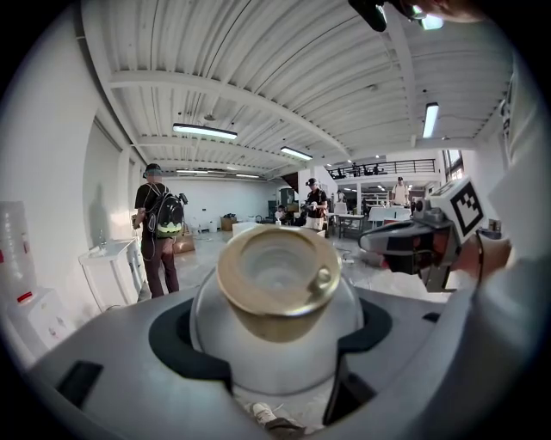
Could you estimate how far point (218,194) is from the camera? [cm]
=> 597 cm
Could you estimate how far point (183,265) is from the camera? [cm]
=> 250 cm
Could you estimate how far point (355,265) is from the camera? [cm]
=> 235 cm
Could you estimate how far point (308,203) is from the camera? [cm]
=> 299 cm
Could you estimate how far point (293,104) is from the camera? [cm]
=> 190 cm
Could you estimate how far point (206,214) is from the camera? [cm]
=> 576 cm
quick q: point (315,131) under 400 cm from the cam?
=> yes
